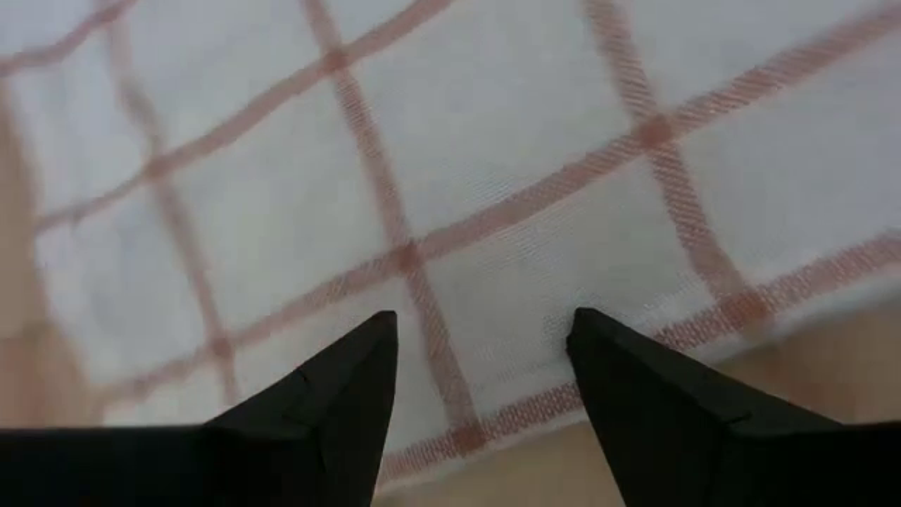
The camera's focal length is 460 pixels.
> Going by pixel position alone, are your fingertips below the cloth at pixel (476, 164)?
yes
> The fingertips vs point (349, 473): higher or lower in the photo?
higher
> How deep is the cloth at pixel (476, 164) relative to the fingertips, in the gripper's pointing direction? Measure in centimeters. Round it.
2
